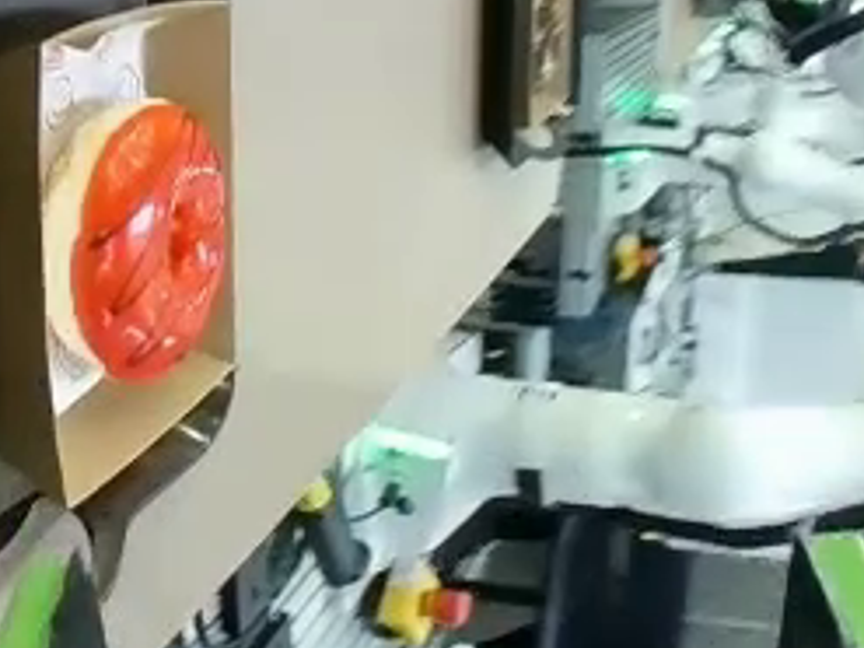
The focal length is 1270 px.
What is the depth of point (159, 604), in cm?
50.6
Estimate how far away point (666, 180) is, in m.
2.913
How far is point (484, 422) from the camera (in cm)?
117.0
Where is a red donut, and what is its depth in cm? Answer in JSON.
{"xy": [134, 190], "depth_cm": 39.8}
